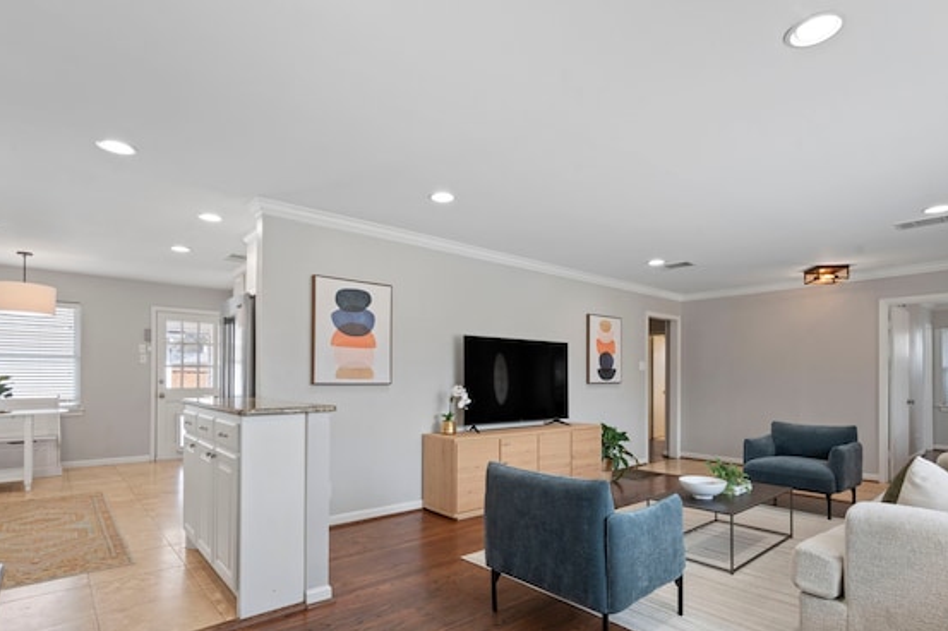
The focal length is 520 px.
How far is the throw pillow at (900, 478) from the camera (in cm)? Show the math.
Edge pixels: (912, 456), (887, 503)
Actual size: about 26.0 cm
Size in pixels = sqrt((912 - 887)^2 + (503 - 456)^2) = 53 px
Depth = focal length * actual size / size in pixels = 520 * 26.0 / 53 = 255.1 cm
